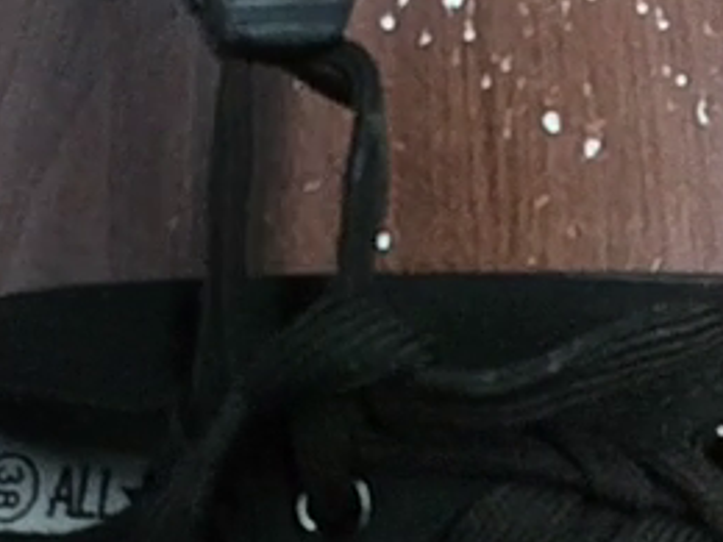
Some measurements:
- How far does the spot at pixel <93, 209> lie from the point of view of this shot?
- About 0.204 m
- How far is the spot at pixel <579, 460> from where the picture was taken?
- About 0.104 m
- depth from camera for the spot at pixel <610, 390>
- About 0.115 m
